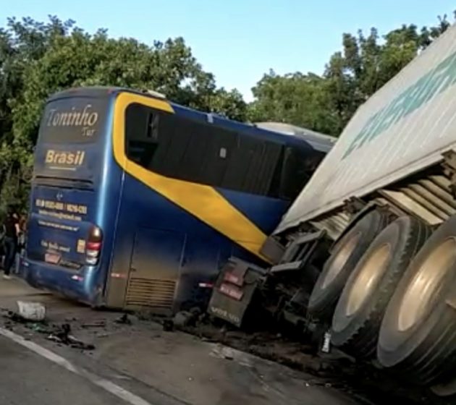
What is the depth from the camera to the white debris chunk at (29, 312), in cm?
1023.4
